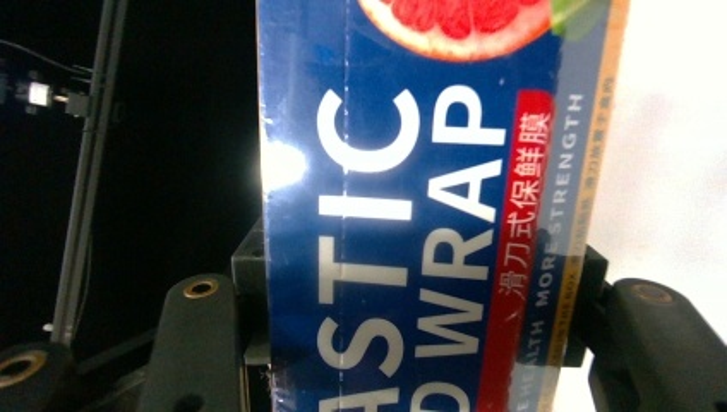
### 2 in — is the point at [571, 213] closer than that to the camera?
No.

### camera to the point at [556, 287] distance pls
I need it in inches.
Around 2.7 in.

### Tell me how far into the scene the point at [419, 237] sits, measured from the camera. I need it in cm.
Around 6.4 cm.

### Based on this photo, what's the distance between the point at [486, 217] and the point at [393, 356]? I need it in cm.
Around 3.2 cm.

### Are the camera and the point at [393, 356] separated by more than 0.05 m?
Yes.

